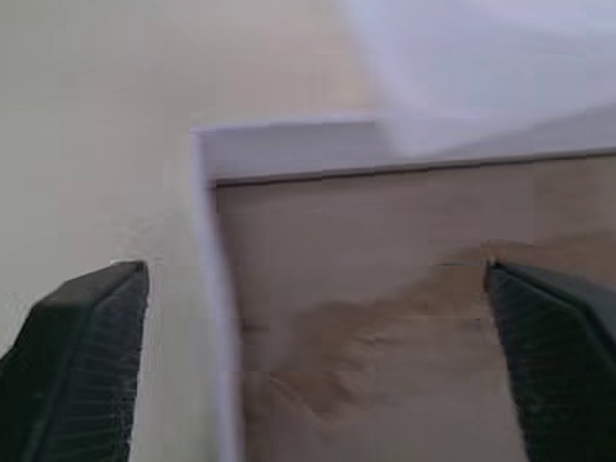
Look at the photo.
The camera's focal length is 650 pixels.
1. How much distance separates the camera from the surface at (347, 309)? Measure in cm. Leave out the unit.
14.8
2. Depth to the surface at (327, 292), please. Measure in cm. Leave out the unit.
15.0
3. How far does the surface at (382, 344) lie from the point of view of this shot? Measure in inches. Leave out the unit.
5.7
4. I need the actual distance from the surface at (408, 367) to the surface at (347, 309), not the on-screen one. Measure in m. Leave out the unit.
0.018
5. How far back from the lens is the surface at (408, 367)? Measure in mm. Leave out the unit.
141
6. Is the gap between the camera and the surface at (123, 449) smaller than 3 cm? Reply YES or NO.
NO.
